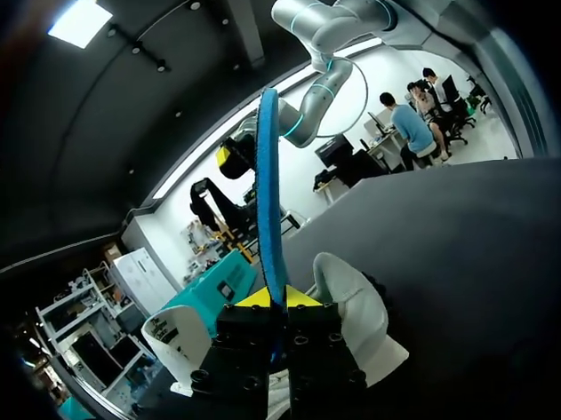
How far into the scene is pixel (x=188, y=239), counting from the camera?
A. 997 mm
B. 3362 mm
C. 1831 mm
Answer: B
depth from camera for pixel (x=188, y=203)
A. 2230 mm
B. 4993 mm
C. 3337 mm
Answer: C
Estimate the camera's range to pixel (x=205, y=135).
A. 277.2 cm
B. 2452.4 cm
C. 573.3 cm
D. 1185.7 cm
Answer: A
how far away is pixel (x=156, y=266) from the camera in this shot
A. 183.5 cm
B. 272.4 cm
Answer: B
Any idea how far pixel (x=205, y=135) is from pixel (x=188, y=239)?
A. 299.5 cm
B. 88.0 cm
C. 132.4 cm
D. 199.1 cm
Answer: D
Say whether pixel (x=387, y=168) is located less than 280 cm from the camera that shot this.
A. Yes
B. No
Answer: A
